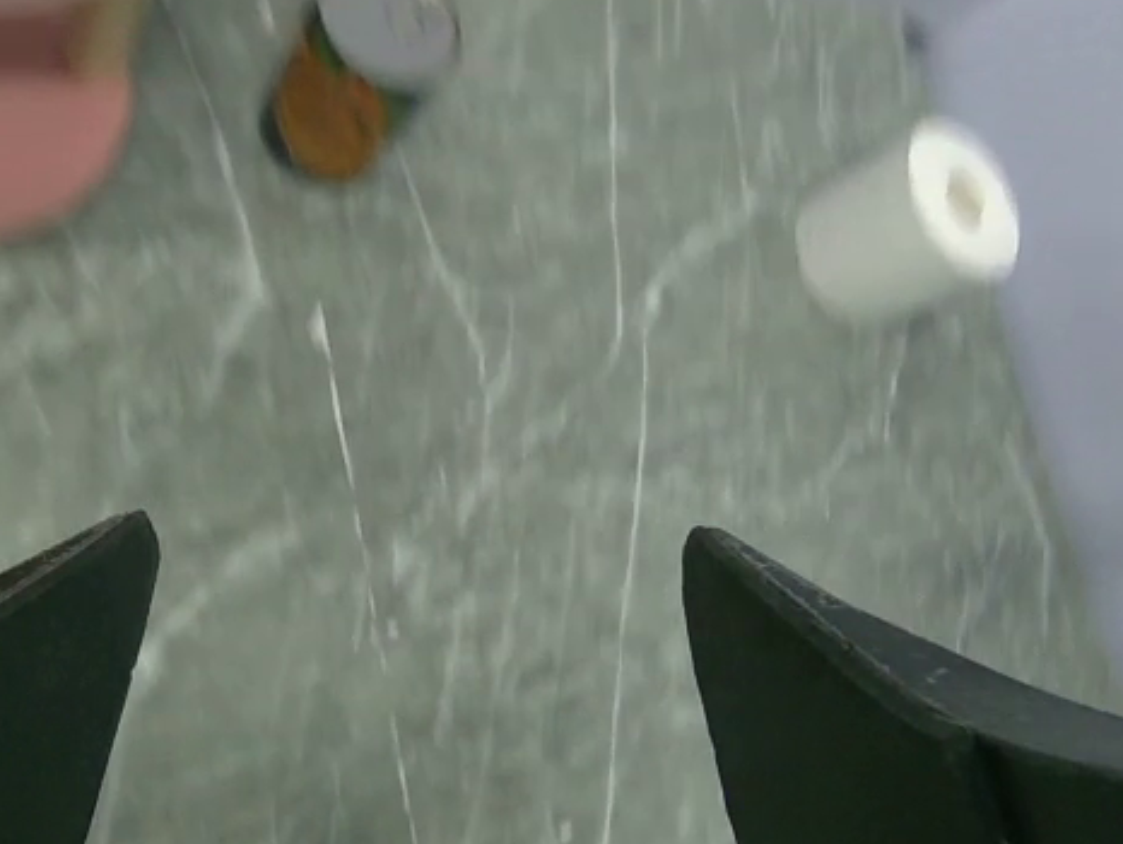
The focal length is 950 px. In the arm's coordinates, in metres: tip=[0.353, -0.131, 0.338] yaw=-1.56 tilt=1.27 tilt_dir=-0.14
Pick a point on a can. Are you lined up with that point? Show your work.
Can: pixel (377, 39)
Where the gripper would land if lowered straight down: (123, 689)
Offset right in the picture: about 0.060 m
Offset up in the picture: about 0.290 m
Picture right, in the arm's axes = (cos(yaw), sin(yaw)) = (cos(-1.56), sin(-1.56)) = (0.011, -1.000)
Picture up, in the arm's axes = (-sin(yaw), cos(yaw)) = (1.000, 0.011)
Move = offset right * picture right + offset up * picture up = 0.060 * (0.011, -1.000) + 0.290 * (1.000, 0.011) = (0.291, -0.057) m
Target = tip + move = (0.353, -0.131) + (0.291, -0.057) = (0.644, -0.188) m
Distance to move = sqrt(0.291^2 + (-0.057)^2) = 0.297 m
Lined up (within 0.02 m)? 0.297 >= 0.02, so no
